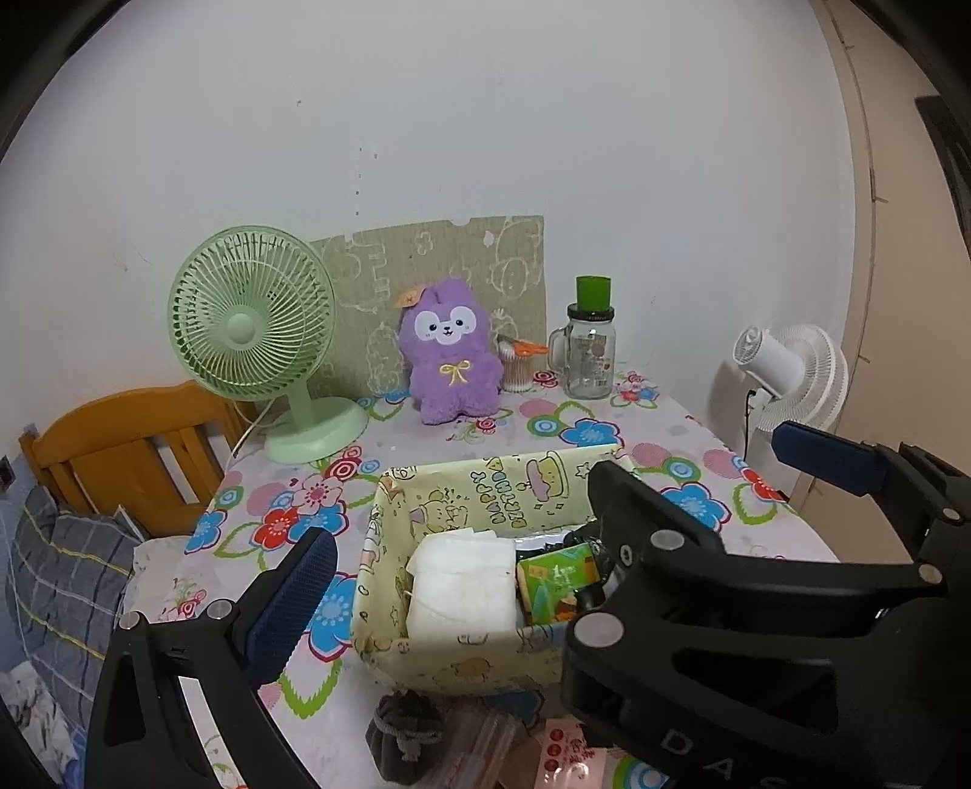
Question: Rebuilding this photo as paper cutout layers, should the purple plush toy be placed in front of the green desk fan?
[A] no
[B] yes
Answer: A

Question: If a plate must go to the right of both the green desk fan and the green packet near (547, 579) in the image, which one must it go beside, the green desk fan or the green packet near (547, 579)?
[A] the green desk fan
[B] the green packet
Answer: B

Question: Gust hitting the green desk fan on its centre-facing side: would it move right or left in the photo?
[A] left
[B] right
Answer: A

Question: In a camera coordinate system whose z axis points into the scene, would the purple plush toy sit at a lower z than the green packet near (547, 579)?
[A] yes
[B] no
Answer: B

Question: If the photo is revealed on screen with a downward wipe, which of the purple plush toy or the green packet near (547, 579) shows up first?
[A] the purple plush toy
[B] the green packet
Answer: A

